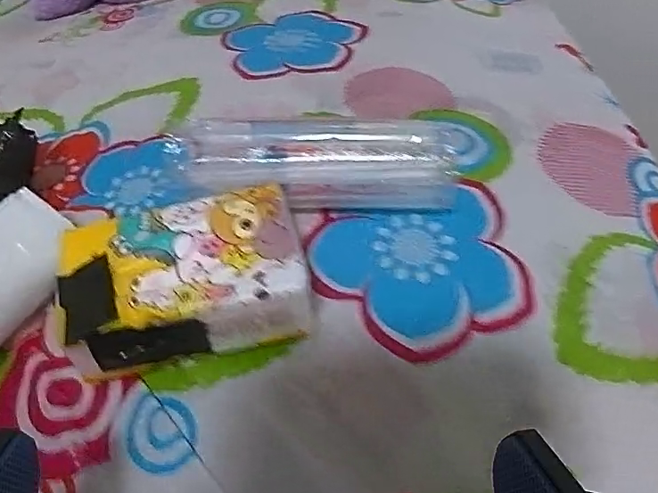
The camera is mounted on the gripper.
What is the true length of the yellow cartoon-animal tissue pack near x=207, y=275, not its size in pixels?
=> 7.3 cm
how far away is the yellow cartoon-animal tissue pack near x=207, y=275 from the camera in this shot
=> 15.5 cm
